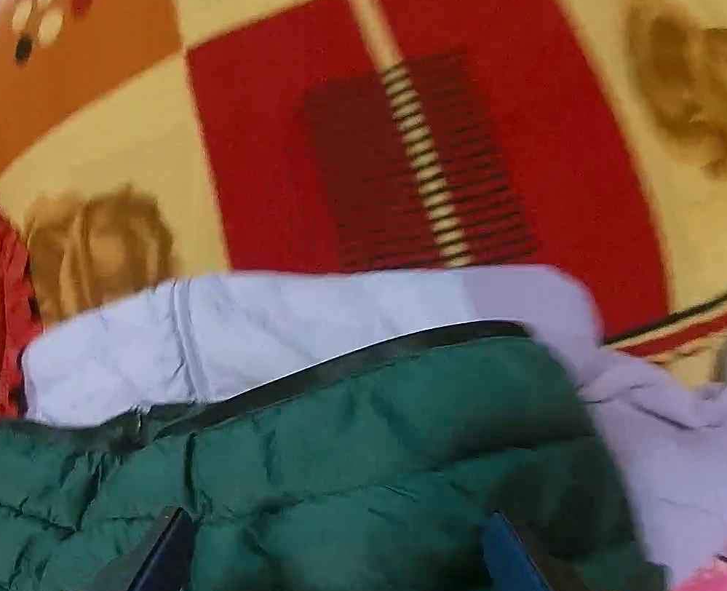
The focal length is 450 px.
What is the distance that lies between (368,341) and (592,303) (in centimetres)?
14.3

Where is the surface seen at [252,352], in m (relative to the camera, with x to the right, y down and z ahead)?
(-0.064, 0.032, 0.253)

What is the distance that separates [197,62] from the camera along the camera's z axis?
0.291 m

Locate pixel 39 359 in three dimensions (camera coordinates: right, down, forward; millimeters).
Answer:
(-261, 38, 295)

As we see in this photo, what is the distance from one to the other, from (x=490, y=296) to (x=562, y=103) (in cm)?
13.9

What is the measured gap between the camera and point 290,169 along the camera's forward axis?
28.8 centimetres

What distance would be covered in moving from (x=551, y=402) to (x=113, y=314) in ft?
0.921

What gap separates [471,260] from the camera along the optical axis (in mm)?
270

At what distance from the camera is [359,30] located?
27.0cm

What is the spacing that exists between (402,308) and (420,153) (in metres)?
0.101

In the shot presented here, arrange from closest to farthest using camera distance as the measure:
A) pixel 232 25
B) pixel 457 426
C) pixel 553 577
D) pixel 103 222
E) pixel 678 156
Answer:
pixel 553 577 < pixel 457 426 < pixel 678 156 < pixel 232 25 < pixel 103 222

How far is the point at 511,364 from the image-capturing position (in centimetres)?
16.7

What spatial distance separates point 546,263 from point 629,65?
15.8cm

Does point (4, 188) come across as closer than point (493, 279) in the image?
No

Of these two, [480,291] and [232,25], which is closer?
[480,291]

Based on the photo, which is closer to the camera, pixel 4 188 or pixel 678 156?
pixel 678 156

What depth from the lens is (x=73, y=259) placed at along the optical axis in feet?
1.064

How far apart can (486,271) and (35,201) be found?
0.387 m

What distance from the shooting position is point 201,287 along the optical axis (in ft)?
0.893

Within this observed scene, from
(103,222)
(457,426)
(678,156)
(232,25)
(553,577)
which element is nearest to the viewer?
(553,577)

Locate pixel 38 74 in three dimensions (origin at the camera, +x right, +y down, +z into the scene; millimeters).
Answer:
(-295, -235, 310)

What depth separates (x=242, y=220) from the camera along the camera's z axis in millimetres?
294

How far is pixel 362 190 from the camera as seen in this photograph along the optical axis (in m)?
0.281
